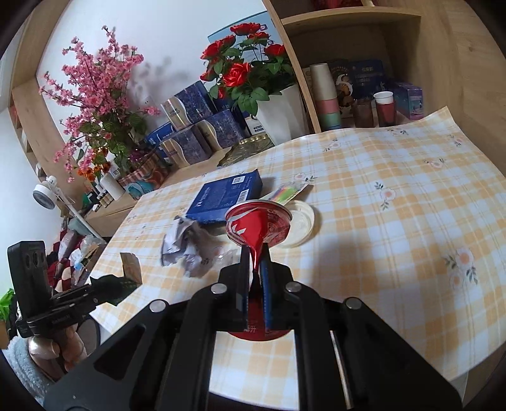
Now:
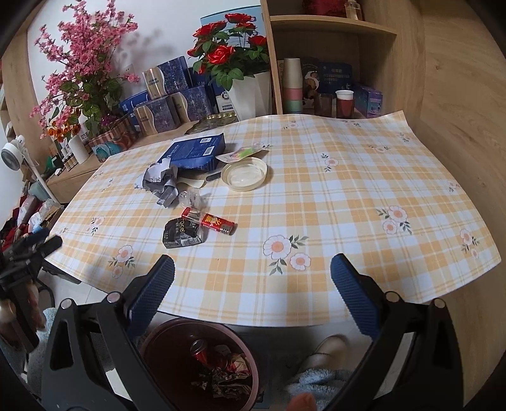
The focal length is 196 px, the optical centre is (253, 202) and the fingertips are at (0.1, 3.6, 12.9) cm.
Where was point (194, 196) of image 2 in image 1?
[231, 255]
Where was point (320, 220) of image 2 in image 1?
[381, 285]
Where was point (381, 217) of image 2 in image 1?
[447, 268]
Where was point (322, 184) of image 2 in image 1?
[381, 230]
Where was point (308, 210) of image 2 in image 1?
[366, 271]
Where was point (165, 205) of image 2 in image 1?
[193, 275]
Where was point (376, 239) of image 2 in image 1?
[441, 301]
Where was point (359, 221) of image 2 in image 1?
[424, 279]
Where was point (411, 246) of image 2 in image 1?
[476, 300]
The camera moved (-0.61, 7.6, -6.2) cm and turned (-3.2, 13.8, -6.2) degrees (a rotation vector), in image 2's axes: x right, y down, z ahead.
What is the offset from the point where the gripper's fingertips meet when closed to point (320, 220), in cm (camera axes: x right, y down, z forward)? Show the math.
Same point in image 1: (381, 285)
Lens distortion: too large to triangulate
Depth: about 28.3 cm
Right of the camera: about 10.2 cm
Down from the camera: about 2.7 cm
From the fingertips = (right, down, depth) - fingertips = (10.2, 2.7, 28.3) - (0.1, 3.6, 12.9) = (10.1, -0.9, 15.4) cm
Between the fingers? no
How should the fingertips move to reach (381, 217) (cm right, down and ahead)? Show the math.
Same point in image 1: (447, 268)
Lens distortion: too large to triangulate
Depth: about 26.4 cm
Right of the camera: about 20.5 cm
Down from the camera: about 2.4 cm
From the fingertips = (right, down, depth) - fingertips = (20.5, 2.4, 26.4) - (0.1, 3.6, 12.9) = (20.4, -1.2, 13.5) cm
Between the fingers? no
